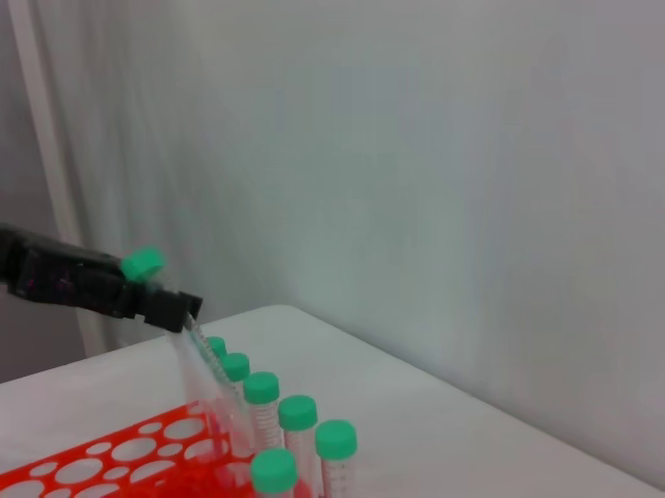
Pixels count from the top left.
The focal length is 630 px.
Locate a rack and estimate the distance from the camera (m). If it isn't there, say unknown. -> (114, 461), 0.405 metres
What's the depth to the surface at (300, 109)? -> 0.640 metres from the camera.
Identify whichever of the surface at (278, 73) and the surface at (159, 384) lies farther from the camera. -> The surface at (278, 73) is more distant.
